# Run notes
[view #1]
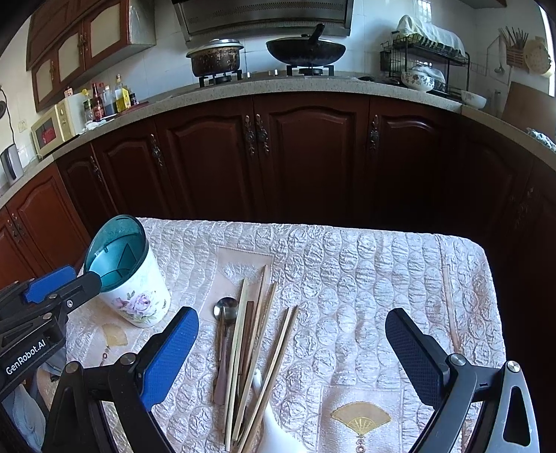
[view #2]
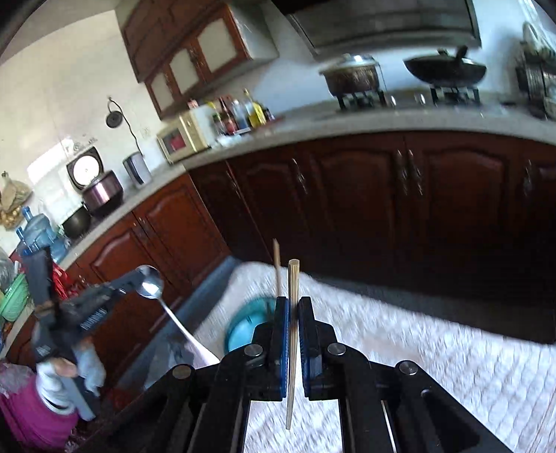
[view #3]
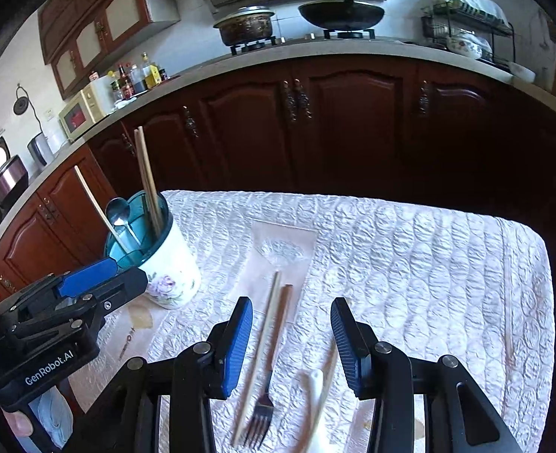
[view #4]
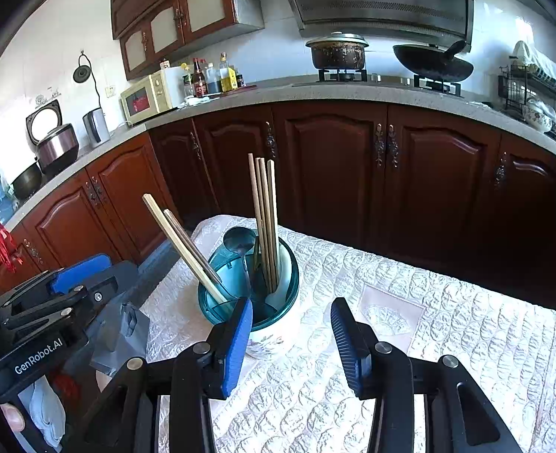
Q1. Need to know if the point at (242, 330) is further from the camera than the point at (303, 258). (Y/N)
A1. N.

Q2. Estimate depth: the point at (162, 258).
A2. 133.0 cm.

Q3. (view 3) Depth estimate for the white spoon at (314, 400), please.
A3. 18.6 cm.

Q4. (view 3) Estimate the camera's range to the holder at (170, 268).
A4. 26.4 cm.

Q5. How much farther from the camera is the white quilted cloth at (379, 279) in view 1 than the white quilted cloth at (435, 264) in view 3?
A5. 7.6 cm.

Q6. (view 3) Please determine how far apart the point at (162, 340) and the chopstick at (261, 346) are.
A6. 15.1 cm.

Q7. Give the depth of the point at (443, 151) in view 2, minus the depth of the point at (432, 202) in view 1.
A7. -34.3 cm.

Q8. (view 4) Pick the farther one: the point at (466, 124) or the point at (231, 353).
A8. The point at (466, 124).

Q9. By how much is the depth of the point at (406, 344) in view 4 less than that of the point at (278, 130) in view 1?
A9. 51.1 cm.

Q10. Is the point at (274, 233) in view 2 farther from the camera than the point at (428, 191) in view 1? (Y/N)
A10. Y.

